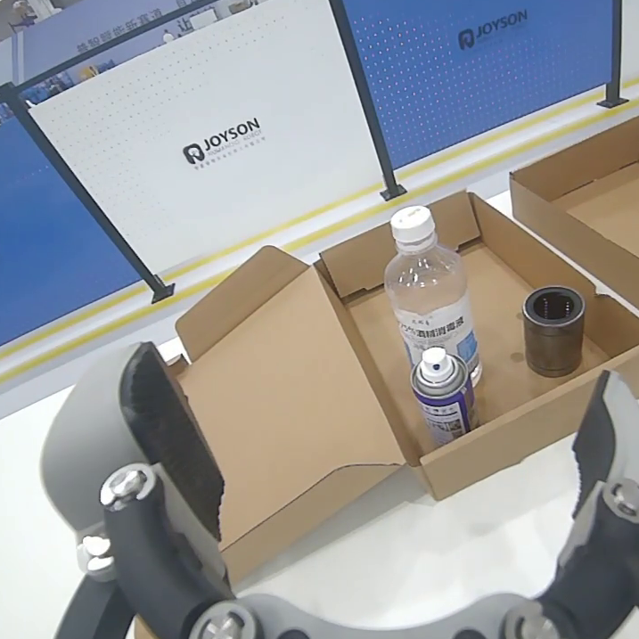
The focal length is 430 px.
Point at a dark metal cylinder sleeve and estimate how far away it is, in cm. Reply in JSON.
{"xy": [553, 312], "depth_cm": 38.2}
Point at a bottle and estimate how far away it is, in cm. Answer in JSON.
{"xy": [427, 282], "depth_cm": 31.8}
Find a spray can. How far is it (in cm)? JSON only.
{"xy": [443, 388], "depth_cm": 30.3}
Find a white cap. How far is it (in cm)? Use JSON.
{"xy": [411, 227], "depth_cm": 29.8}
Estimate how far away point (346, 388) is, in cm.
37.6
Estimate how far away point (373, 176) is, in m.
2.447
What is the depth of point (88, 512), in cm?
8.7
